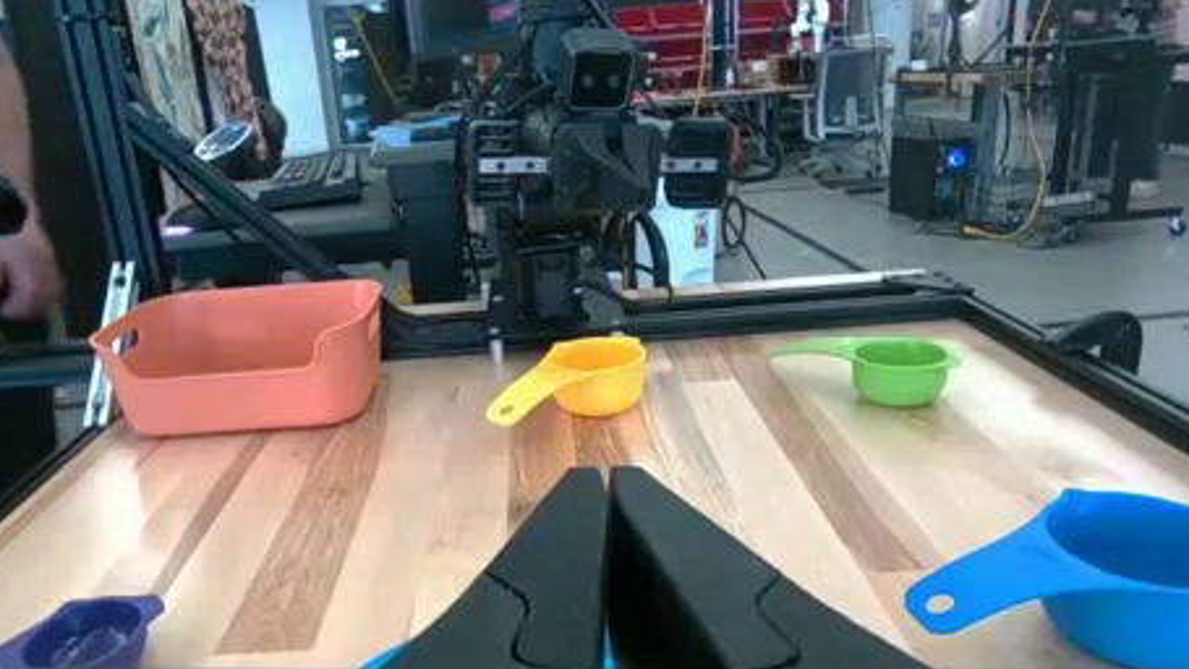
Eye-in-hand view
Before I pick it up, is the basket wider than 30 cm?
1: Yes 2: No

2

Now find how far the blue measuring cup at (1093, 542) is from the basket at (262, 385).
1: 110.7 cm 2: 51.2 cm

2

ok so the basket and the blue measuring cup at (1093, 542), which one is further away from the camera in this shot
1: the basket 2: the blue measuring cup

1

